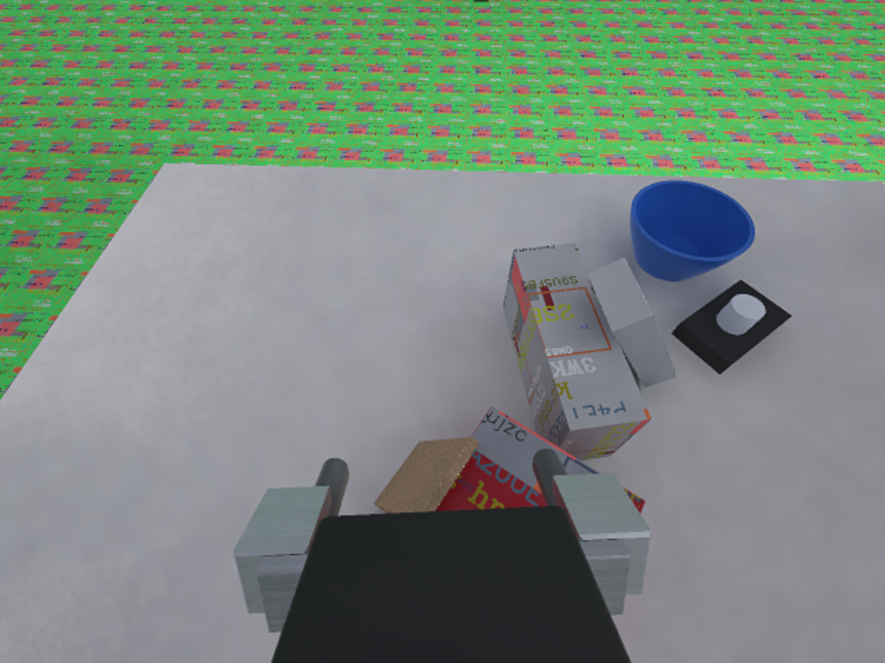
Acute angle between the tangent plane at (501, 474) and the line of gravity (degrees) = 90
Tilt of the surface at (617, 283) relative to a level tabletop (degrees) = 32
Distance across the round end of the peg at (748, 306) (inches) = 0.8
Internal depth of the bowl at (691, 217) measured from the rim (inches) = 1.6
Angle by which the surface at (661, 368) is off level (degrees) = 90
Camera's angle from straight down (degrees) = 33
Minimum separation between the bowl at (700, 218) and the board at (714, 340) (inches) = 0.7
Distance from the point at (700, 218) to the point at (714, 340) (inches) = 4.7
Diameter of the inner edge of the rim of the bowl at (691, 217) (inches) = 3.3
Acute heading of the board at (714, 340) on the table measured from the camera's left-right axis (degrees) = 34
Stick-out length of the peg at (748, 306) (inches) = 0.8
